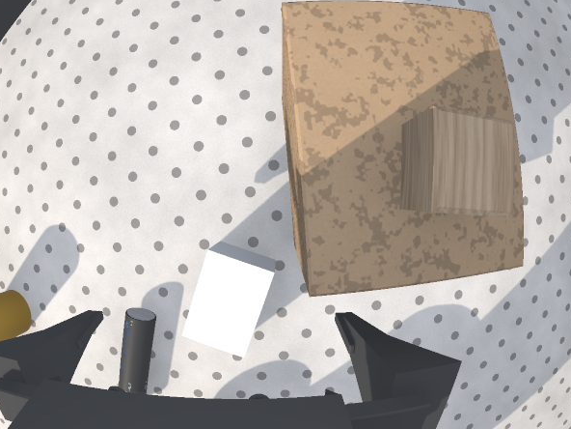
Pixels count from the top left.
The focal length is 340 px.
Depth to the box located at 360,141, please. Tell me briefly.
That's 8.2 cm.
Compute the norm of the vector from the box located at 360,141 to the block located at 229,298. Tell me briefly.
Somewhere around 10.0 cm.
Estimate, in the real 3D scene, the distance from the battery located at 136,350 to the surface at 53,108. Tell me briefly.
That's roughly 16.3 cm.
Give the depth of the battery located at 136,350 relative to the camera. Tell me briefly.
I'd say 16.6 cm.
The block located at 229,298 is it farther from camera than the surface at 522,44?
No.
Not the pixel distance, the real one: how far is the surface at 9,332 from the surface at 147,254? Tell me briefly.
~11.6 cm
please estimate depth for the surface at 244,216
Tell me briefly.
About 18.1 cm from the camera.
